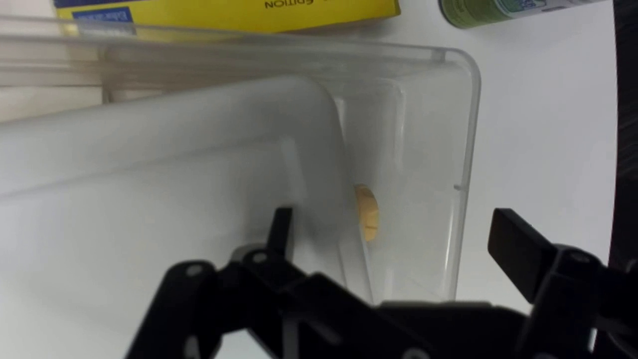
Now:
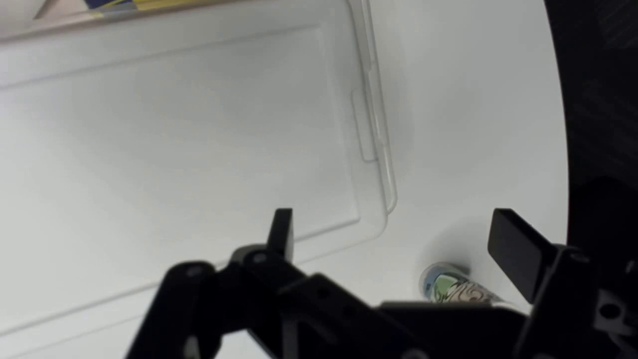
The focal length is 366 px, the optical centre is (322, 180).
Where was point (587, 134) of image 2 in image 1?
hidden
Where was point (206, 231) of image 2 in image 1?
out of view
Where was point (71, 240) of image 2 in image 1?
out of view
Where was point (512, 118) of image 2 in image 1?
hidden
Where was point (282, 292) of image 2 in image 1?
on the gripper
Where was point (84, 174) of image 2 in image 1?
out of view
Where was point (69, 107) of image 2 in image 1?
out of view
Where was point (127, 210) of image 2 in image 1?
out of view
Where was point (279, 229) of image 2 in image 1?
on the gripper
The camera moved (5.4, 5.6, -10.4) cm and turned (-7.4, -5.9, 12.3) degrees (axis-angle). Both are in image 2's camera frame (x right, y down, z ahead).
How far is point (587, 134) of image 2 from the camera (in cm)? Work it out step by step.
In image 1: hidden, so can't triangulate
Estimated depth ≈ 147.9 cm
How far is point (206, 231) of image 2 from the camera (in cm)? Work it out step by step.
In image 1: out of view, so can't triangulate
Estimated depth ≈ 26.9 cm
